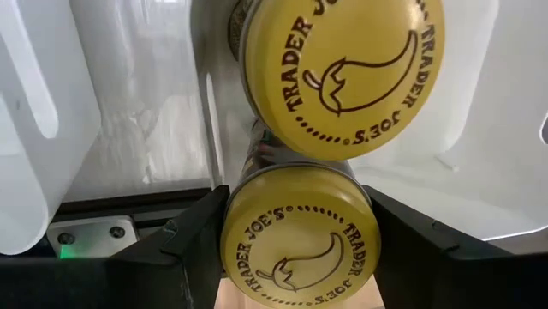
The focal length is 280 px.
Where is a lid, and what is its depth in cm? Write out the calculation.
Position in the image: (301, 237)
Opposite edges: (222, 237), (379, 237)
Apparent span = 379 - 222 = 157 px
Actual span: about 4.4 cm
Distance = focal length * actual span / apparent span = 280 * 4.4 / 157 = 7.8 cm
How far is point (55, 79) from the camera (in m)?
0.109
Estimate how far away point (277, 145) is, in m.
0.099
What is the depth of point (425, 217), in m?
0.078
